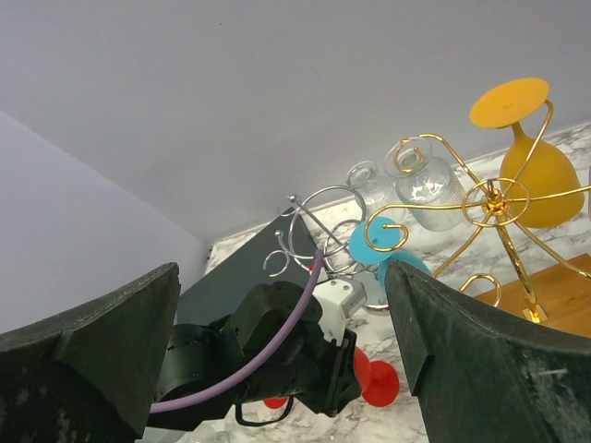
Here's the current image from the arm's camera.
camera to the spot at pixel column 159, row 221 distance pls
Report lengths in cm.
Measured from the camera, the spot at pixel column 159, row 221 is 109.4 centimeters away.

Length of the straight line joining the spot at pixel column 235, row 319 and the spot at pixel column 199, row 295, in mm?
The Euclidean distance from the spot at pixel column 235, row 319 to the spot at pixel column 199, row 295 measures 693 millimeters.

